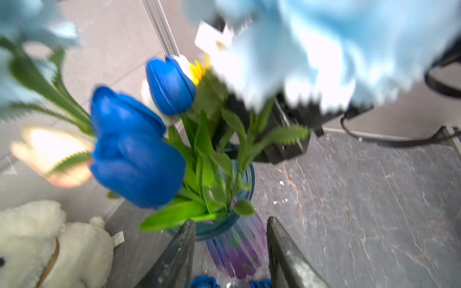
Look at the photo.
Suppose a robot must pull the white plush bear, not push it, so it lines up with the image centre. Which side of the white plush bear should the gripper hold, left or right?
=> right
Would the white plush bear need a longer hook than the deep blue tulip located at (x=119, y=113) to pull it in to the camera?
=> yes
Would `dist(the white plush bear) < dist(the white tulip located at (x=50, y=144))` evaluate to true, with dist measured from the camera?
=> no
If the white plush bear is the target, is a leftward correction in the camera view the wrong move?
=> no
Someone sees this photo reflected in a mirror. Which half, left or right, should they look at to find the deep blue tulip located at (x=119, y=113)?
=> right
